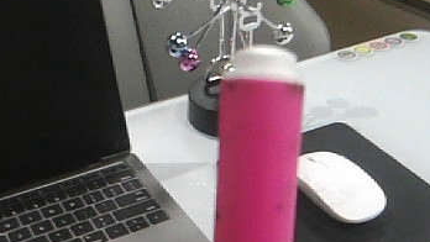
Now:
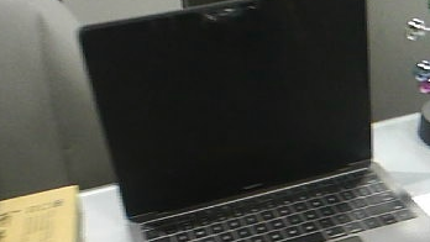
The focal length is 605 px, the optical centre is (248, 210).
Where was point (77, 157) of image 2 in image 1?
out of view
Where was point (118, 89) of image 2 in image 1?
out of view
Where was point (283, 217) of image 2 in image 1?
[5, 234]
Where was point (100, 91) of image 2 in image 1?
out of view
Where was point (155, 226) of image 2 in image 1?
out of view
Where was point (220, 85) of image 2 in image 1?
out of view
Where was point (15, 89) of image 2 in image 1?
out of view
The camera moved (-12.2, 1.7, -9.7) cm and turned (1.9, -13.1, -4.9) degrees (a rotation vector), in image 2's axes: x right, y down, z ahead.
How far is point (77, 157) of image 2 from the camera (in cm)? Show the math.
Match in image 1: out of view, so can't triangulate
Estimated depth ≈ 96.0 cm
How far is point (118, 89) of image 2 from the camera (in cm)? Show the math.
Match in image 1: out of view, so can't triangulate
Estimated depth ≈ 59.2 cm
